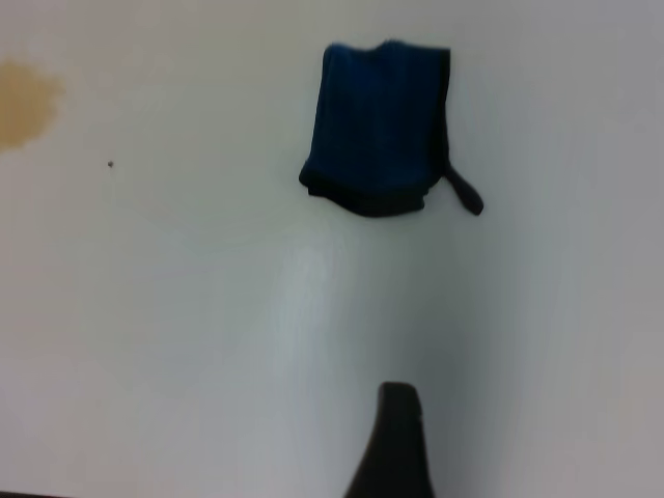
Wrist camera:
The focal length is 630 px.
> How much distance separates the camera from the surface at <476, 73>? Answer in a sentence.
I'd estimate 481 mm.
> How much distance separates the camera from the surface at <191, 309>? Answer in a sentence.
I'd estimate 457 mm.
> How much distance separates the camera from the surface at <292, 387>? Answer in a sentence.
I'd estimate 451 mm.
